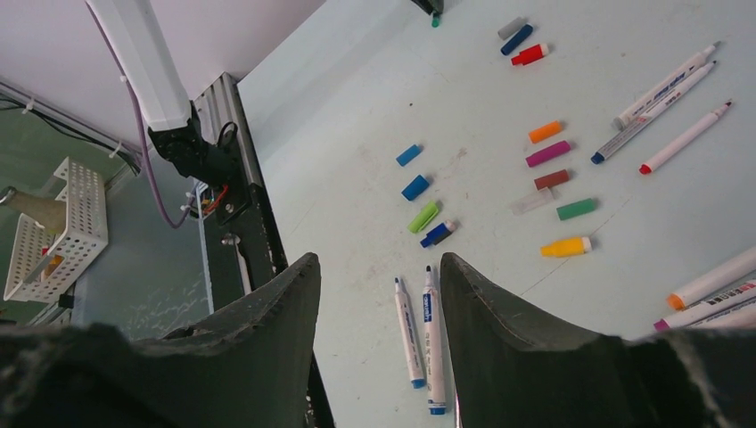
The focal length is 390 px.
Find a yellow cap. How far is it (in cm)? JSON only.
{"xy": [564, 247], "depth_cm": 33.5}
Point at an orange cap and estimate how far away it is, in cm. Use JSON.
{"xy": [545, 133], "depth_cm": 39.1}
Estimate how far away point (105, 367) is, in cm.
4.0
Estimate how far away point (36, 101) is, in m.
0.742
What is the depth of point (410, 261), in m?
0.420
